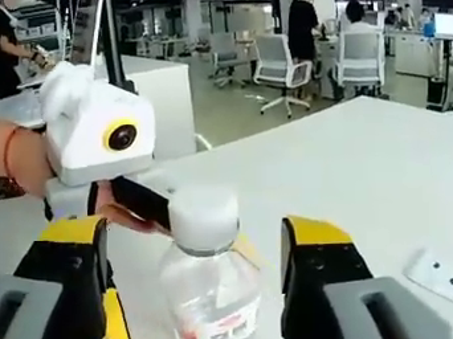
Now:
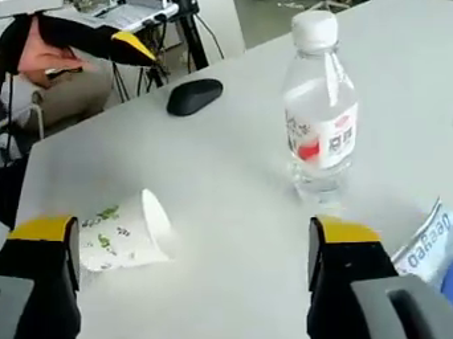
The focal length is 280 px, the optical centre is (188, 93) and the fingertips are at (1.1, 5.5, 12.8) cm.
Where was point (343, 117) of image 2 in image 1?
[232, 317]
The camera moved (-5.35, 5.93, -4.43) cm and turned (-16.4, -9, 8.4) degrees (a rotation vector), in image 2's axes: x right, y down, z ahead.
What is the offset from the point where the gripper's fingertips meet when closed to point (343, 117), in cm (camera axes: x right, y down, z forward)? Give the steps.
In image 1: (232, 317)
Lens distortion: too large to triangulate
Depth by eye ≈ 17.5 cm
Right of the camera ≈ 11.0 cm
Down from the camera ≈ 1.7 cm
From the fingertips = (right, down, depth) - fingertips = (11.0, 1.7, 17.5) - (1.1, 5.5, 12.8) = (9.9, -3.8, 4.7) cm
Between the fingers? no
